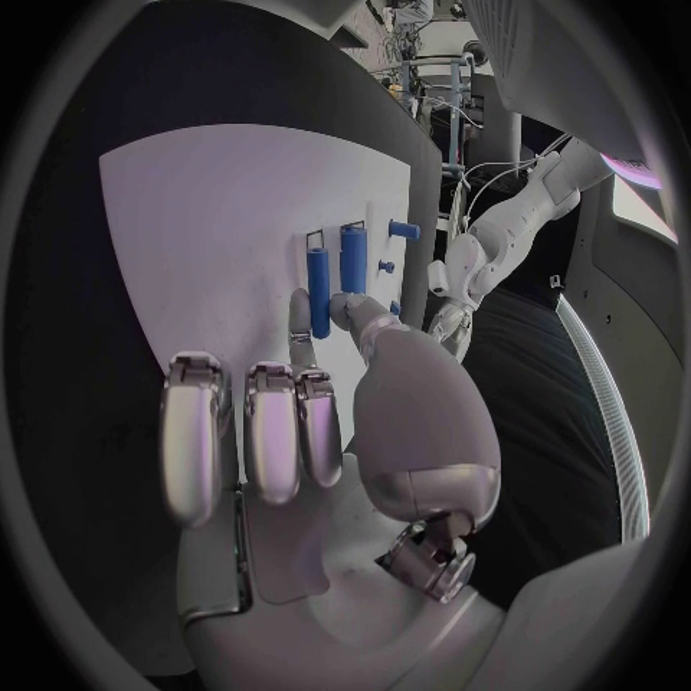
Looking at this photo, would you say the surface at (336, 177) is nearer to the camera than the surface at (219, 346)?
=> no
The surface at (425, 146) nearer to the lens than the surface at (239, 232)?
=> no
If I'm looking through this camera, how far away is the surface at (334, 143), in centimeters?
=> approximately 14 centimeters
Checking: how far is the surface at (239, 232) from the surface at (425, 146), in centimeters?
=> approximately 46 centimeters
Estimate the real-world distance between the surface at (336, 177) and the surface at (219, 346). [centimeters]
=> approximately 15 centimeters
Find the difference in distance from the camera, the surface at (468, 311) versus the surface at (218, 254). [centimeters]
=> approximately 24 centimeters
